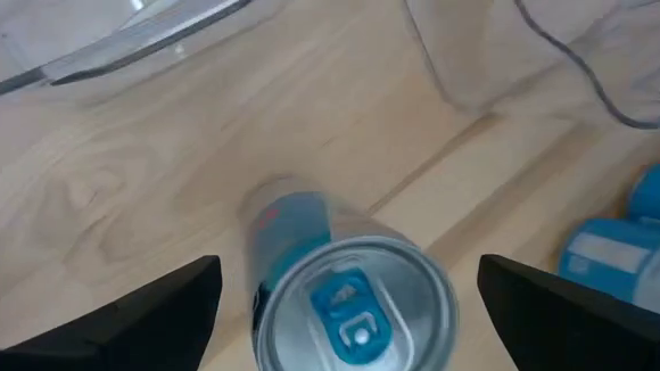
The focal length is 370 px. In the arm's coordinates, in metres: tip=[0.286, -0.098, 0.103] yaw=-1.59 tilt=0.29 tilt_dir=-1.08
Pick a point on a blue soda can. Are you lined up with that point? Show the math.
Blue soda can: at (355, 316)
Where the gripper would land: (348, 273)
Gap right in the picture ~ -0.006 m
Gap up in the picture ~ -0.003 m
Picture right, in the arm's axes = (cos(yaw), sin(yaw)) = (cos(-1.59), sin(-1.59)) = (-0.019, -1.000)
Picture up, in the arm's axes = (-sin(yaw), cos(yaw)) = (1.000, -0.019)
Move = gap right * picture right + gap up * picture up = -0.006 * (-0.019, -1.000) + (-0.003) * (1.000, -0.019) = (-0.003, 0.006) m
Goal = tip + move = (0.286, -0.098) + (-0.003, 0.006) = (0.283, -0.092) m
Distance to move = sqrt((-0.003)**2 + 0.006**2) = 0.007 m
Lined up (within 0.02 m)? 0.007 < 0.02, so yes
